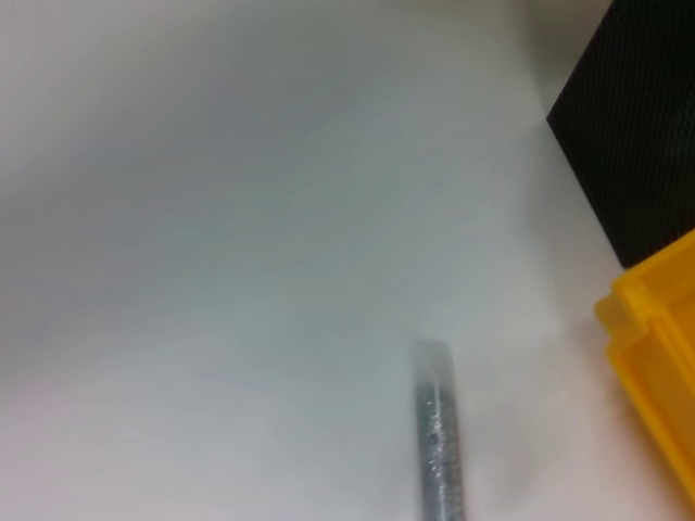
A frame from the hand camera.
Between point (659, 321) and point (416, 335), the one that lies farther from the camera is point (416, 335).
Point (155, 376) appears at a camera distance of 9.4 in.
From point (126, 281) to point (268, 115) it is 3.5 in.
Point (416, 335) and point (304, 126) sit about 3.9 in from each other.
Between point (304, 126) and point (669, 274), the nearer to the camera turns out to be point (669, 274).
